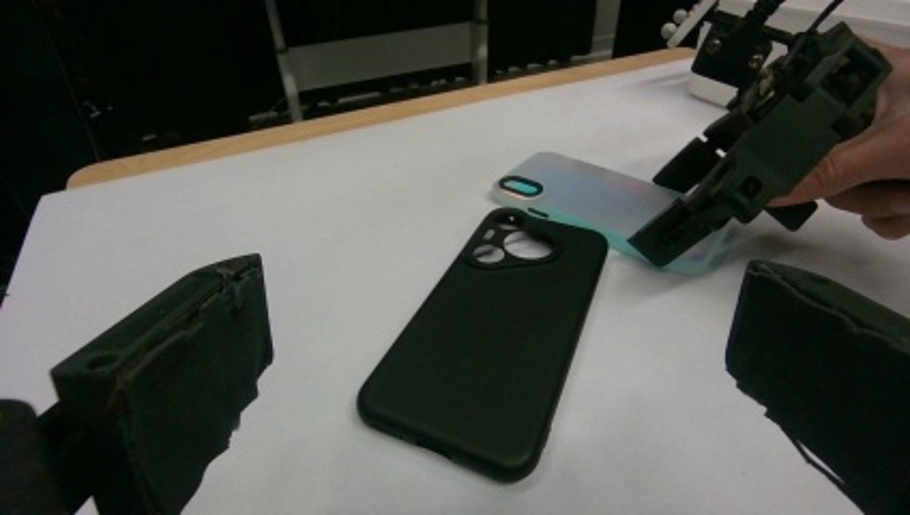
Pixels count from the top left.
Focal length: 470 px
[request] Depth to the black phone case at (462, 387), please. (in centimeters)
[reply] From the lens, the black phone case at (462, 387) is about 19.4 cm away.
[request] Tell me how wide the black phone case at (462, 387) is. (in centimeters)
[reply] The width across the black phone case at (462, 387) works out to 7.4 cm.
